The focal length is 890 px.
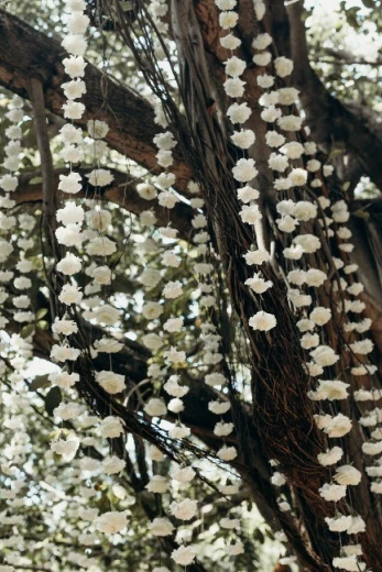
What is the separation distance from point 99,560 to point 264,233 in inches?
93.8

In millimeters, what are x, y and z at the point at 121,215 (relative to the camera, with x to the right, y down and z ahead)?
(-340, -348, 4353)

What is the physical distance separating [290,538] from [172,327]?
2.42 ft

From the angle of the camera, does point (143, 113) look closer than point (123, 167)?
Yes

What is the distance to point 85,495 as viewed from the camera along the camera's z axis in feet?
7.73

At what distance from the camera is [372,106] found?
5526 millimetres

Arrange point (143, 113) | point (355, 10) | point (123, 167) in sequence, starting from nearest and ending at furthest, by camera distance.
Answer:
point (143, 113) < point (355, 10) < point (123, 167)

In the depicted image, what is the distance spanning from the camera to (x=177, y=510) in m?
1.96

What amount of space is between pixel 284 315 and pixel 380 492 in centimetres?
61

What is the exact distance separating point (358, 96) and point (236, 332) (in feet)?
10.9

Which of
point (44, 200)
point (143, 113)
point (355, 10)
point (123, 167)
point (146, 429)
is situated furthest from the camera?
point (123, 167)

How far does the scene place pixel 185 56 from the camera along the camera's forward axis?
2392 millimetres

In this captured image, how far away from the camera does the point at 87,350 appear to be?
2.09 m

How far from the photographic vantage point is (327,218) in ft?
8.87

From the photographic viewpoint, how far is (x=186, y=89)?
92.5 inches

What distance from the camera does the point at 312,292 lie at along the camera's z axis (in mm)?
2433

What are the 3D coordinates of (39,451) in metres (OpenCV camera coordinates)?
(-0.81, 0.88, 4.72)

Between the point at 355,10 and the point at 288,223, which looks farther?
the point at 355,10

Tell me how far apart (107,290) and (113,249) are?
17 cm

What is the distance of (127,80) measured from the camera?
4.95 m

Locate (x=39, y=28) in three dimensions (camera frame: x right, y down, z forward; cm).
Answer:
(-88, -149, 512)

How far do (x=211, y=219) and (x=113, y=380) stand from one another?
0.55 m

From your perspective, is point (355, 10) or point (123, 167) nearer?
point (355, 10)
